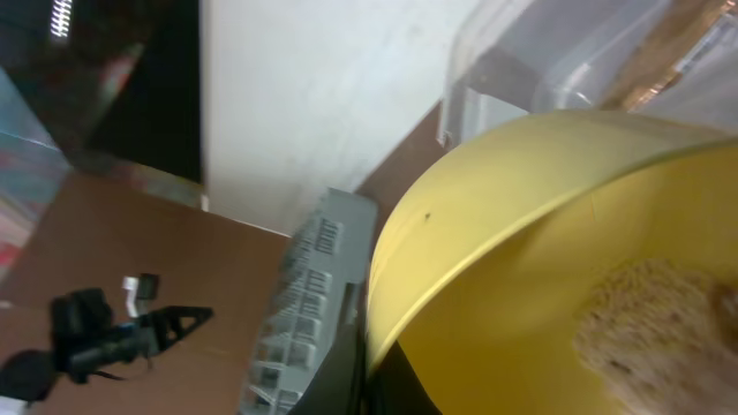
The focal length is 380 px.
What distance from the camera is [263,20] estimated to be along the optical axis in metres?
0.54

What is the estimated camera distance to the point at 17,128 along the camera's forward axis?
1033 millimetres

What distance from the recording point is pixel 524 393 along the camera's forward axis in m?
0.14

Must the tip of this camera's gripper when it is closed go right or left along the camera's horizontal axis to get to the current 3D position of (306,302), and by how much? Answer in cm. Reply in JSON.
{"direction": "left", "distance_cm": 9.8}

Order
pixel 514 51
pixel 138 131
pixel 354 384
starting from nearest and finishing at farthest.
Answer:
pixel 354 384
pixel 514 51
pixel 138 131

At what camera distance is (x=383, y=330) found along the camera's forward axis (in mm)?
76

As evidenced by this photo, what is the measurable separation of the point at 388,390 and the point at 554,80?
346mm

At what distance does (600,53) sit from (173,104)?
0.77 metres

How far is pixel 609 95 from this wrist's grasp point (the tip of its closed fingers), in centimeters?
22.3

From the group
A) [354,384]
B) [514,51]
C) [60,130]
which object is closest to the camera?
[354,384]

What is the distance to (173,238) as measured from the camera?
1.20m

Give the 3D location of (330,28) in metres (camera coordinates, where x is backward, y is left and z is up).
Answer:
(-0.523, 0.050, 0.250)

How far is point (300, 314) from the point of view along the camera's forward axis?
60.5cm

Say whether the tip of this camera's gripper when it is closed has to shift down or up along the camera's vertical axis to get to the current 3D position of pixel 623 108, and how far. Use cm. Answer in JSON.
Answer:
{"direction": "up", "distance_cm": 9.1}

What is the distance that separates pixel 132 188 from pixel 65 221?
0.20 meters

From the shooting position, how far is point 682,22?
0.21m

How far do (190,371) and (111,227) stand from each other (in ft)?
1.65

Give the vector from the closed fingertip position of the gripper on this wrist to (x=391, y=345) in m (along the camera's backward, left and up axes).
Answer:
(0.021, -0.005, 0.007)

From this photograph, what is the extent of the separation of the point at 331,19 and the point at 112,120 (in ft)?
2.24

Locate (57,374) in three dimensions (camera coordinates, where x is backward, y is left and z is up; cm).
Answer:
(-54.6, 45.5, -24.7)

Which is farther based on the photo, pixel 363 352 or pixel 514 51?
pixel 514 51

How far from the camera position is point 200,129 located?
839 mm

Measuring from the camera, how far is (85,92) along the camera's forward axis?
0.82 metres

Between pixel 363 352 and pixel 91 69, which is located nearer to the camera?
pixel 363 352

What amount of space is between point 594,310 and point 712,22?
171 millimetres

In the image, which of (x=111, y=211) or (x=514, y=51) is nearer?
(x=514, y=51)

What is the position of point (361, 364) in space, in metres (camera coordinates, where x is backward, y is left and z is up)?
(-0.075, 0.001, -0.032)
